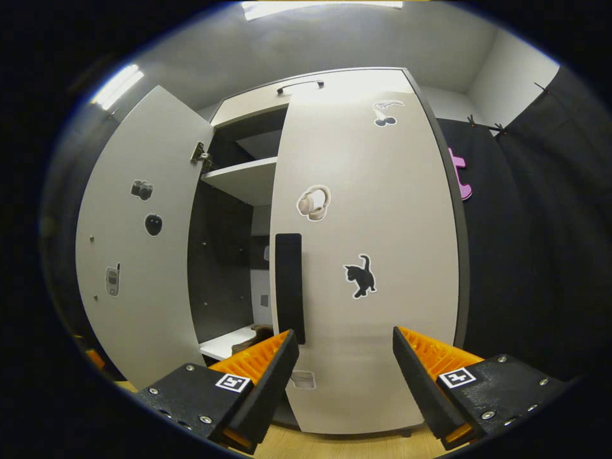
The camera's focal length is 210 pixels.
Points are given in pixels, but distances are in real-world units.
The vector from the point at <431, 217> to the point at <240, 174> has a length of 0.396m.
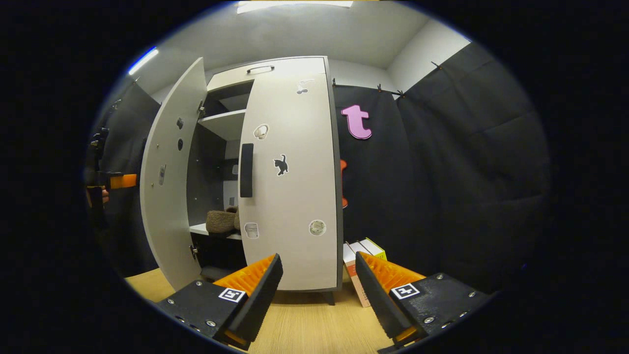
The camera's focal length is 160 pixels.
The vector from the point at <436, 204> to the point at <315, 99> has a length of 0.836m.
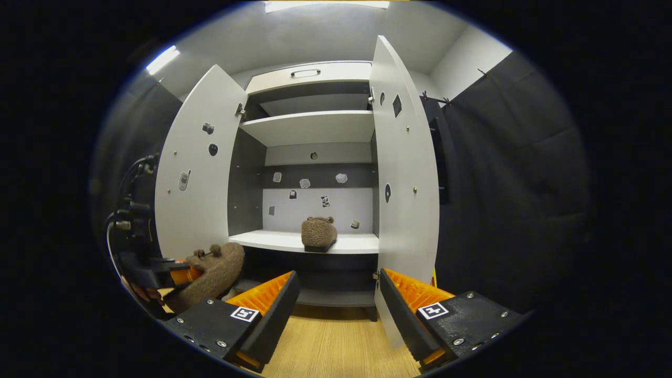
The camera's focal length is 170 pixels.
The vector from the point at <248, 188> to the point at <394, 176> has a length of 0.552m.
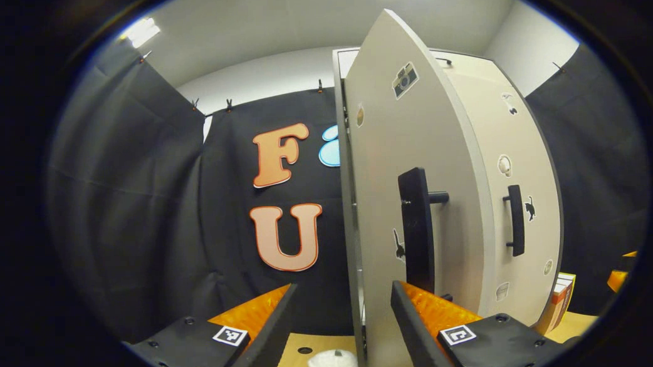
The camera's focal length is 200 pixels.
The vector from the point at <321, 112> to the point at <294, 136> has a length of 0.179m.
